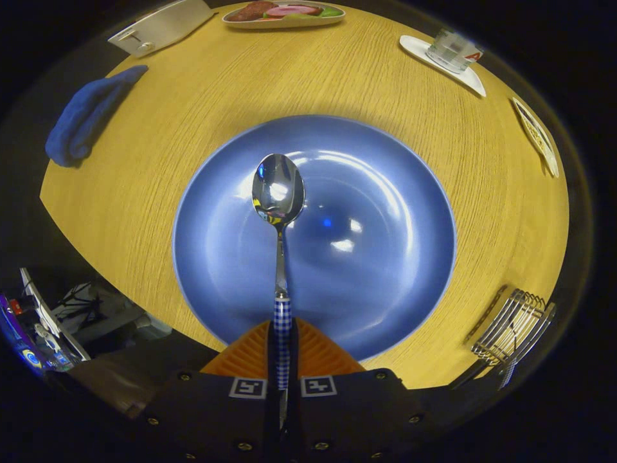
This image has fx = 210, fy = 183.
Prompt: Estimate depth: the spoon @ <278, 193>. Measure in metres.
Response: about 0.144 metres

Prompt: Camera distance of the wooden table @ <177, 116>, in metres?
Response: about 0.156 metres

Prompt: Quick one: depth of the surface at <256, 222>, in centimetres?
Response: about 15.3 centimetres

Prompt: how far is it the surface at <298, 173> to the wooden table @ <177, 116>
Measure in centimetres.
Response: about 15.7 centimetres

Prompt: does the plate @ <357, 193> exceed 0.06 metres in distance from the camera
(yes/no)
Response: yes

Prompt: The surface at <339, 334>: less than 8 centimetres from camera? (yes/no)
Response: no

